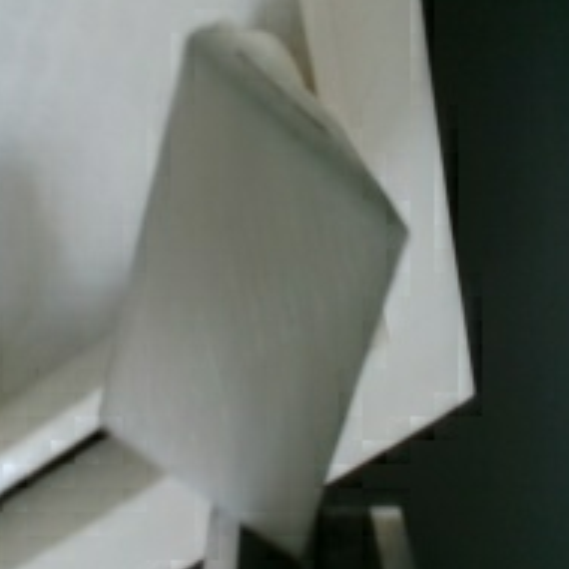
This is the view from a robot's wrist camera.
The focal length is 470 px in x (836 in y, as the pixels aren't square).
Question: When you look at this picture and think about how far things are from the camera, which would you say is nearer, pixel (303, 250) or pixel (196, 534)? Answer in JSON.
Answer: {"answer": "pixel (303, 250)"}

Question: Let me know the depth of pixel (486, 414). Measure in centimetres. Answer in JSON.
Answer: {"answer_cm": 17.5}

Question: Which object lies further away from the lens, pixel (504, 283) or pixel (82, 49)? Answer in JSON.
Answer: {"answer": "pixel (504, 283)"}

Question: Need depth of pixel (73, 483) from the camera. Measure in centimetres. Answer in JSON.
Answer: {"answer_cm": 15.1}

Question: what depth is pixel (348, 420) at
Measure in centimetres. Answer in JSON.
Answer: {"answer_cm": 14.0}

